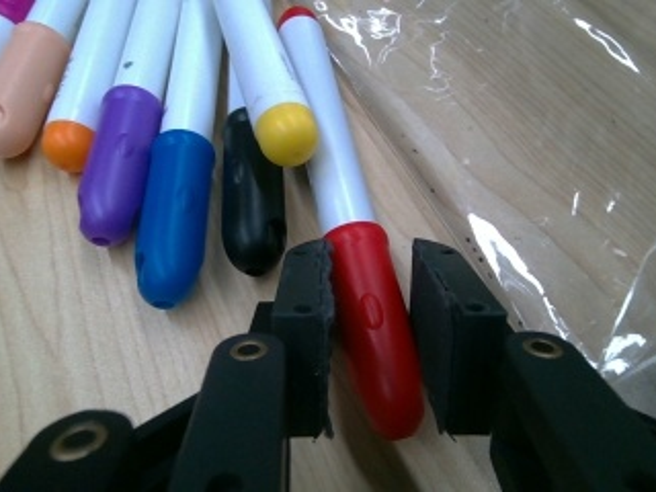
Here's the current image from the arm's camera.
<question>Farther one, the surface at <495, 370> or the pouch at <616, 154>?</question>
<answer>The pouch at <616, 154>.</answer>
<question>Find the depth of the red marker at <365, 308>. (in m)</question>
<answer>0.083 metres.</answer>
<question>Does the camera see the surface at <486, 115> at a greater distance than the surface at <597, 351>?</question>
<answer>Yes.</answer>
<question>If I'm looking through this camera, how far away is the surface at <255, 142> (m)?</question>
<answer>0.118 metres.</answer>
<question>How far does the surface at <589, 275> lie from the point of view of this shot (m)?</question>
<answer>0.116 metres.</answer>
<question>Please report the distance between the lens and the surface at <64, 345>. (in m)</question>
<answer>0.109 metres.</answer>
